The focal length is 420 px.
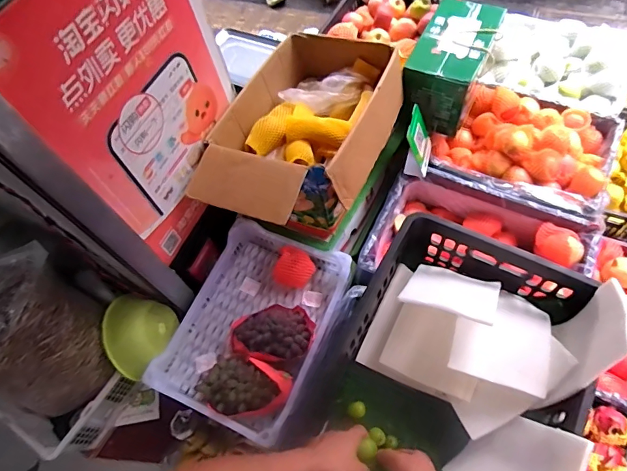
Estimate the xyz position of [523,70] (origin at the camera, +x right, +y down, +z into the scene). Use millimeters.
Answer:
(661, -520, 1329)

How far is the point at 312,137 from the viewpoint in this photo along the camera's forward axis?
3.479ft

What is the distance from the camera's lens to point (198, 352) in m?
1.049

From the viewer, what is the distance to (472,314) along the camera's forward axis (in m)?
0.665

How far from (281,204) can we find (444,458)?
0.530 metres

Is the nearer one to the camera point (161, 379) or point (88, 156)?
point (88, 156)

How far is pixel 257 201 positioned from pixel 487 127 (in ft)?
2.477

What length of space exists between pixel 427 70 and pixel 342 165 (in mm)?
390

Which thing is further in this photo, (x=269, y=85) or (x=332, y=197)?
(x=269, y=85)

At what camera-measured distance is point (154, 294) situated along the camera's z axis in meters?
1.024

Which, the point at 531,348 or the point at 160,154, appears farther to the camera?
the point at 160,154

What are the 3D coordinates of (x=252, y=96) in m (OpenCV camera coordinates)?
(-0.159, -0.361, 1.102)

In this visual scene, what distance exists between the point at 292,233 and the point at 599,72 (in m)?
1.050

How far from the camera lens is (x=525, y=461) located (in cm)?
57.8

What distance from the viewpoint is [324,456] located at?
0.575 meters

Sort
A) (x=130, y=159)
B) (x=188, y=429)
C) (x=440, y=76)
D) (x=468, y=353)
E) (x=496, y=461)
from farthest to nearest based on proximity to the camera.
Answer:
(x=440, y=76)
(x=188, y=429)
(x=130, y=159)
(x=468, y=353)
(x=496, y=461)

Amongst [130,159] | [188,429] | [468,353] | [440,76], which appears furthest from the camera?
[440,76]

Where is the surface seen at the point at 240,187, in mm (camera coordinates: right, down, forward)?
(-154, -102, 897)

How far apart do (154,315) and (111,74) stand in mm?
557

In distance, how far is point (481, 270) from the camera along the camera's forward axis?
0.758m

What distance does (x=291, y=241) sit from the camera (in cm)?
113.1

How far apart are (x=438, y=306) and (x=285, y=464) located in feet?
1.097

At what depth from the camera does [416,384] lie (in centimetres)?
73.3
